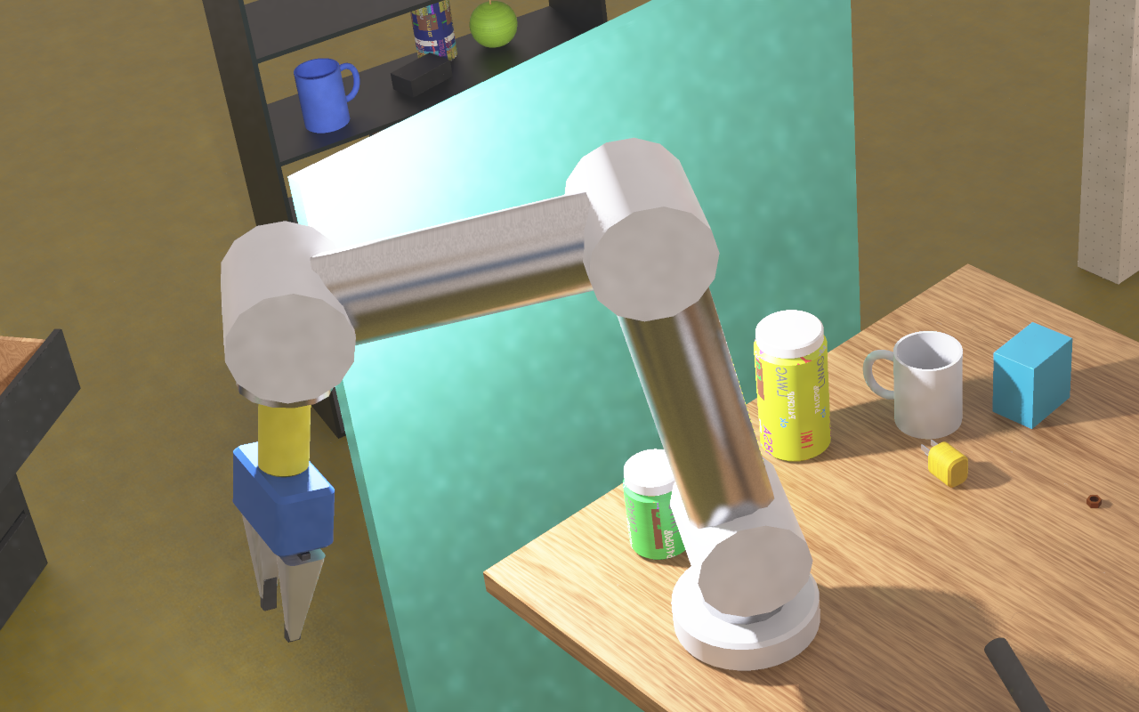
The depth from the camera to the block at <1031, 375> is 2.0 meters.
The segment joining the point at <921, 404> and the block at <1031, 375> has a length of 0.1 meters.
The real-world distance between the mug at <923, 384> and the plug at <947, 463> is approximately 0.1 meters.
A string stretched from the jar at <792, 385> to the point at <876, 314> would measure 1.5 meters.
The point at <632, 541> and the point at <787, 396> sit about 0.2 meters from each other.
